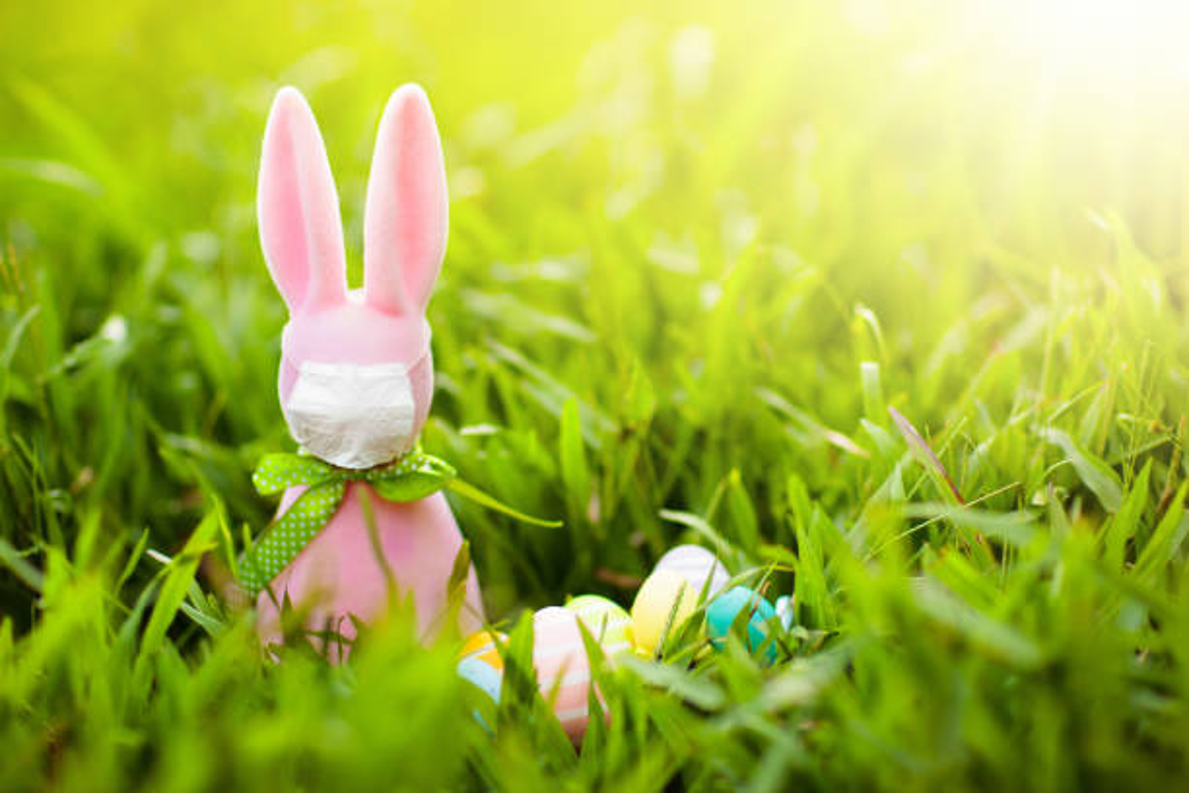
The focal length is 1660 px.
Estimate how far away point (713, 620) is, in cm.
55.9
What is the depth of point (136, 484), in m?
0.691
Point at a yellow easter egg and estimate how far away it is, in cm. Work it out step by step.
Location: (661, 609)
Opposite edges: (638, 652), (679, 574)
Span in pixels = √((679 - 638)² + (652 - 574)²) = 88 px
Real span ≈ 3.0 cm
Distance = focal length × real span / span in pixels = 1660 × 3.0 / 88 = 56.6 cm
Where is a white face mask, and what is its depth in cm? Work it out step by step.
Location: (352, 413)
Opposite edges: (282, 405), (412, 418)
Span in pixels = √((412 - 282)² + (418 - 405)²) = 131 px
Real span ≈ 4.5 cm
Distance = focal length × real span / span in pixels = 1660 × 4.5 / 131 = 57.0 cm
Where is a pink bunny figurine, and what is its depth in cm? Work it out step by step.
Location: (358, 362)
Opposite edges: (296, 90), (342, 654)
Span in pixels = √((342 - 296)² + (654 - 90)²) = 566 px
Real span ≈ 19.5 cm
Distance = focal length × real span / span in pixels = 1660 × 19.5 / 566 = 57.2 cm
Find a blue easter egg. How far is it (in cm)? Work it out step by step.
Location: (729, 615)
Opposite edges: (712, 601), (776, 650)
Span in pixels = √((776 - 712)² + (650 - 601)²) = 81 px
Real span ≈ 2.7 cm
Distance = focal length × real span / span in pixels = 1660 × 2.7 / 81 = 55.3 cm
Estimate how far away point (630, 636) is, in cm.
57.4
